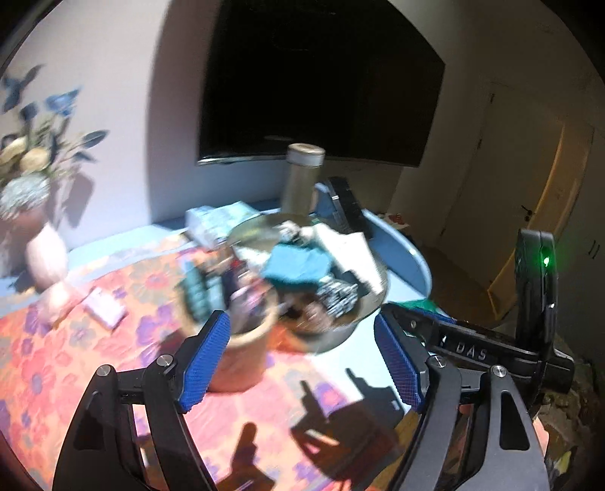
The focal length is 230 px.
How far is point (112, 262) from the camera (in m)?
0.329
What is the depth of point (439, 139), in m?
1.158
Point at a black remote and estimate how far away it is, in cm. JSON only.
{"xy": [348, 208], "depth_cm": 47.8}
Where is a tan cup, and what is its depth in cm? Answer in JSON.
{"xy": [245, 351], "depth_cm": 17.4}
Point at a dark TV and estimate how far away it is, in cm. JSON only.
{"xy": [321, 75], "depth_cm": 39.2}
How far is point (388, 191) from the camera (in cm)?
107.7
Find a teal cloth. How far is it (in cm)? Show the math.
Pixel: (298, 264)
Edges: (266, 261), (331, 270)
Apparent size = sqrt((331 - 266)**2 + (270 - 261)**2) = 66 px
True size ~ 8.4 cm
Distance from the camera = focal length * true size / apparent size = 230 * 8.4 / 66 = 29.3 cm
